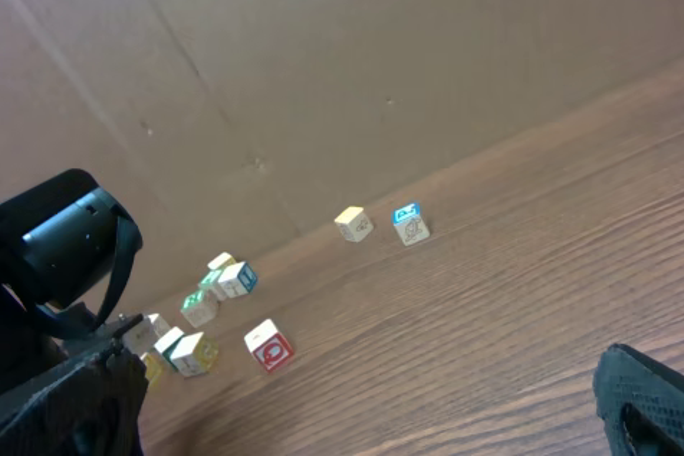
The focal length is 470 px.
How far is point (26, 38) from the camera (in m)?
0.55
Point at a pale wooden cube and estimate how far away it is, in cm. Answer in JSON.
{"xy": [410, 225], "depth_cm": 49.4}
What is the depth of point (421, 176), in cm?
63.9
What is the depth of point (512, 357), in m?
0.32
